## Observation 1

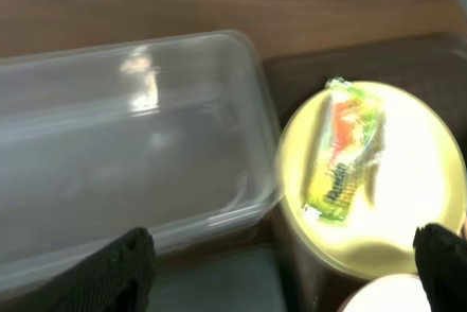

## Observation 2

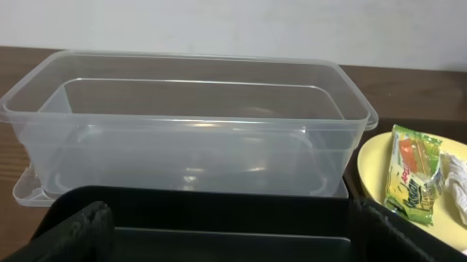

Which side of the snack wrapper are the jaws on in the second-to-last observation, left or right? left
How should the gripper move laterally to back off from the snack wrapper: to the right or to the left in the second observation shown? left
